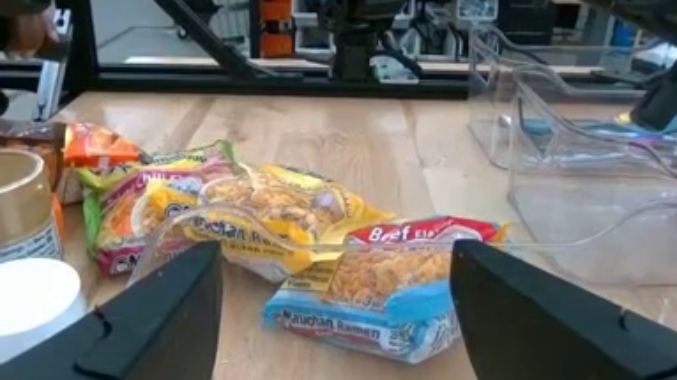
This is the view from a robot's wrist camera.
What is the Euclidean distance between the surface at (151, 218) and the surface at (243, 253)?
2.9 in.

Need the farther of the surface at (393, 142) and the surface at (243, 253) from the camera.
The surface at (393, 142).

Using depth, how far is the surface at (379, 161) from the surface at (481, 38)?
8.2 in.

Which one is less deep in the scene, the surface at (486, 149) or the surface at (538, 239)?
The surface at (538, 239).

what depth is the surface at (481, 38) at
26.1 in.

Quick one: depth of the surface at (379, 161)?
22.7 in.

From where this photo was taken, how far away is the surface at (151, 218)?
15.1 in.

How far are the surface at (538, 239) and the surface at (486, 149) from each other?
6.5 in.

